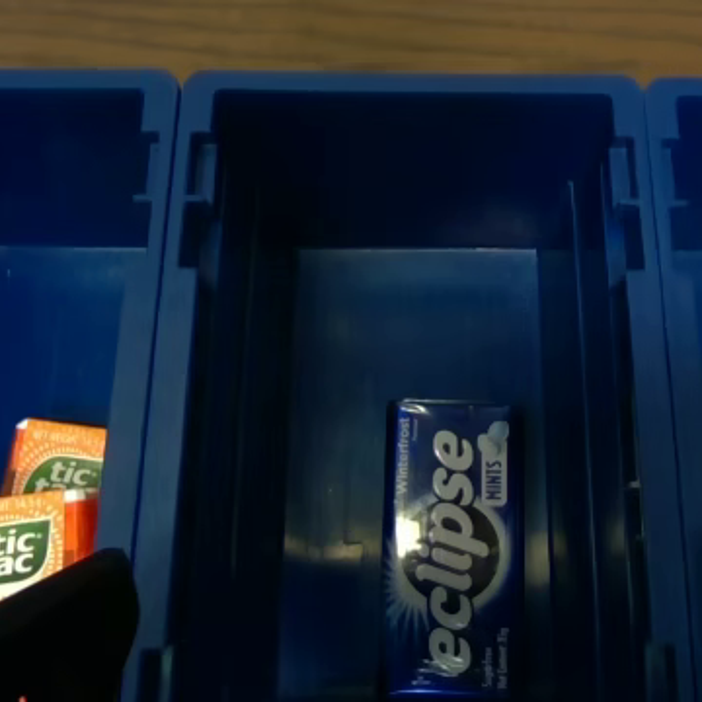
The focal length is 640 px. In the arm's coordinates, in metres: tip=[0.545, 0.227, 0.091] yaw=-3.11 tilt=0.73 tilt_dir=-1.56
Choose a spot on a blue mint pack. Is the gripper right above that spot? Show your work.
Blue mint pack: pixel (453, 546)
Going straight down, the gripper lands at: (443, 536)
Error right in the picture ≈ 0.003 m
Error up in the picture ≈ -0.002 m
Picture right, in the arm's axes = (cos(yaw), sin(yaw)) = (cos(-3.11), sin(-3.11)) = (-1.000, -0.032)
Picture up, in the arm's axes = (-sin(yaw), cos(yaw)) = (0.032, -1.000)
Move = error right × picture right + error up × picture up = 0.003 × (-1.000, -0.032) + (-0.002) × (0.032, -1.000) = (-0.003, 0.002) m
New position = tip + move = (0.545, 0.227) + (-0.003, 0.002) = (0.542, 0.229) m
Length of the move = √((-0.003)² + 0.002²) = 0.004 m
Lined up (within 0.02 m)? 0.004 < 0.02, so yes
